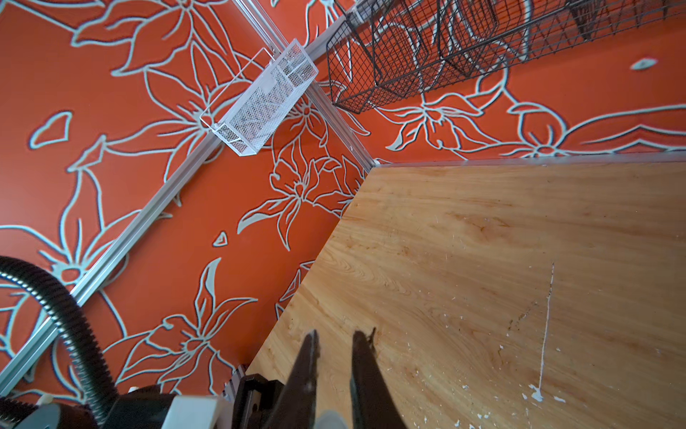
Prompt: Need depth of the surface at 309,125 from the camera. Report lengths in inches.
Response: approximately 29.9in

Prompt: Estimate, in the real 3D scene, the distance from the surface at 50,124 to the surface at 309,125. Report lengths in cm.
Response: approximately 56.1cm

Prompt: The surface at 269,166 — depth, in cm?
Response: approximately 70.1cm

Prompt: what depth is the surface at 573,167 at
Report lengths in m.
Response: approximately 0.424m

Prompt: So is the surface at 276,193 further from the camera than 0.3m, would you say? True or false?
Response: true

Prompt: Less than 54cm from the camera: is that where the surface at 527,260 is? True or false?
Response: true

